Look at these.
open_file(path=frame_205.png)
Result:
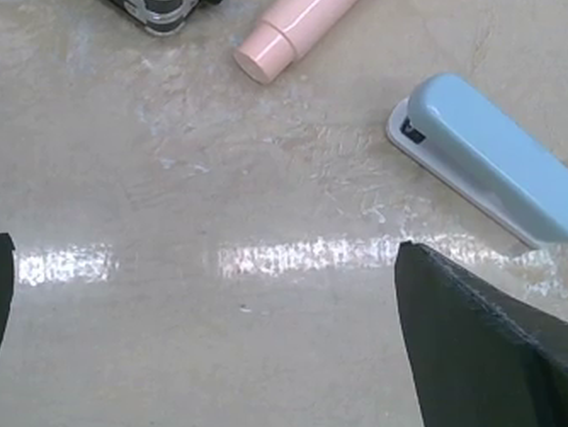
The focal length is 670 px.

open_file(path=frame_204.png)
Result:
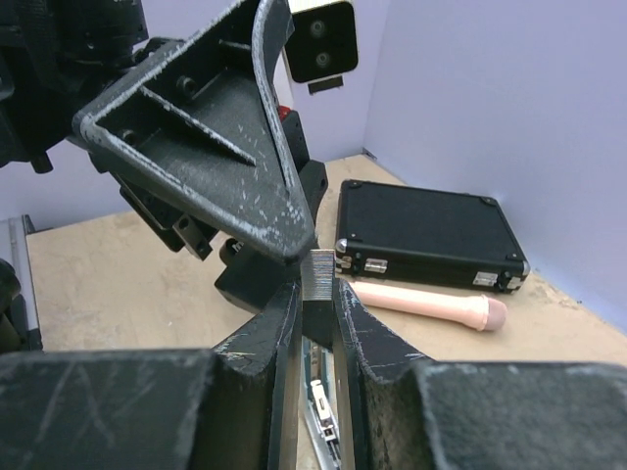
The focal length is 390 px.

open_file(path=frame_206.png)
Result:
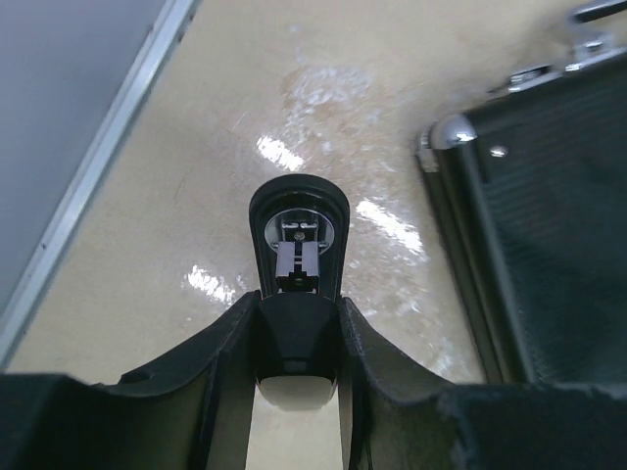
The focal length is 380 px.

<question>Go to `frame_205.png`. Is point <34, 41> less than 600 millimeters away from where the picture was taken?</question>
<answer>Yes</answer>
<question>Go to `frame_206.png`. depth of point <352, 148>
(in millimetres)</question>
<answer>255 millimeters from the camera.</answer>
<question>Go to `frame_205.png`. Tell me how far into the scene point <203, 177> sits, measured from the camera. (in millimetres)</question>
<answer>The depth is 337 millimeters.</answer>
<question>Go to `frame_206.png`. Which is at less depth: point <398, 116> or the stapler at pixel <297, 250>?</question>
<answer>The stapler at pixel <297, 250> is nearer the lens.</answer>
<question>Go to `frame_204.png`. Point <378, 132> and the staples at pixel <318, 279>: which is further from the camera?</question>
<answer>I think point <378, 132>.</answer>
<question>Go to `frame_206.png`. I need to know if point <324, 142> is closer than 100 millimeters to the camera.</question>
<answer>No</answer>
